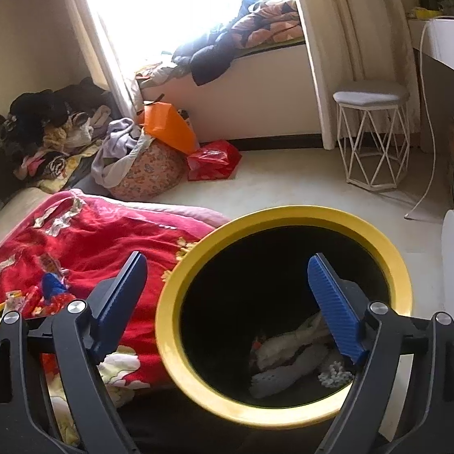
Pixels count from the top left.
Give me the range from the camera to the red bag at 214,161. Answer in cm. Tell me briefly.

From where the picture was taken, the red bag at 214,161 is about 156.0 centimeters away.

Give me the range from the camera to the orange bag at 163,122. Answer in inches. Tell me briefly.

Relative to the camera, the orange bag at 163,122 sits at a depth of 60.3 inches.

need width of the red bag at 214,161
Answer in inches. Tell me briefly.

The real width of the red bag at 214,161 is roughly 14.2 inches.

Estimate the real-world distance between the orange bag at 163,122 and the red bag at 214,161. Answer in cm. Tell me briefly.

The orange bag at 163,122 and the red bag at 214,161 are 42.2 centimeters apart.

